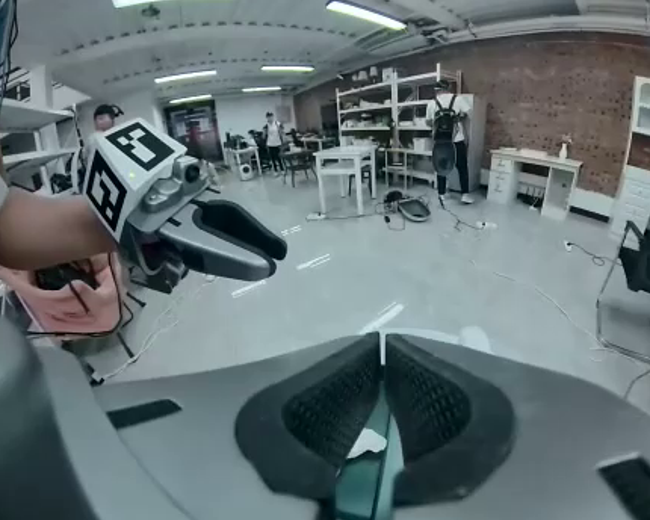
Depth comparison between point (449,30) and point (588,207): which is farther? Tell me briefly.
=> It would be point (449,30).
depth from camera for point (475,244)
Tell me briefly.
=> Approximately 2.08 m.
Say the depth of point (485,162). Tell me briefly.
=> Roughly 3.29 m from the viewpoint.
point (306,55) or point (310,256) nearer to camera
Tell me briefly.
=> Closer: point (310,256)
